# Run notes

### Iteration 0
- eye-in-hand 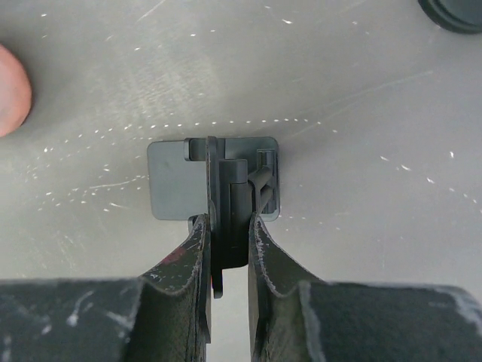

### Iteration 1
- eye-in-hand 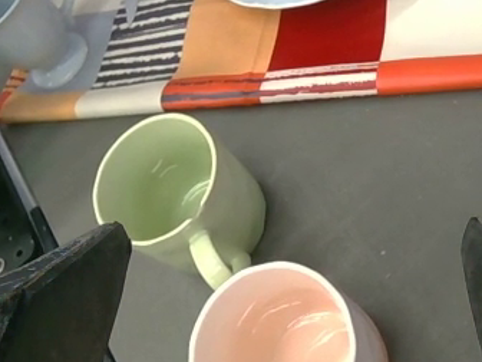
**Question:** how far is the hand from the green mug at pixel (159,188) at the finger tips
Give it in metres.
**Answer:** Approx. 0.270 m

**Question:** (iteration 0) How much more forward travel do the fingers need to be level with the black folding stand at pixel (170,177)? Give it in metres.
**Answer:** Approx. 0.097 m

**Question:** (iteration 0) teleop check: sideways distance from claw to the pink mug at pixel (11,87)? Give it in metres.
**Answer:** Left by 0.173 m

